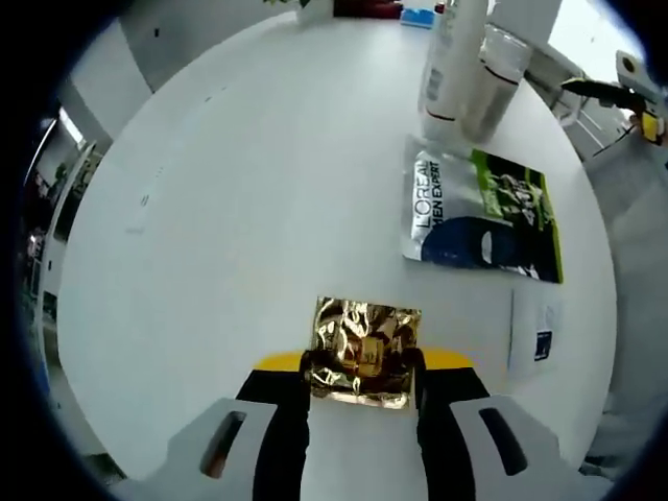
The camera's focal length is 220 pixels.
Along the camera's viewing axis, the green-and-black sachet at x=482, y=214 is 14.7 centimeters out.
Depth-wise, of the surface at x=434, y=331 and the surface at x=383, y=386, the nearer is the surface at x=383, y=386.
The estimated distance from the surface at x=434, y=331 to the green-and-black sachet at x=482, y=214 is 9.5 centimeters.
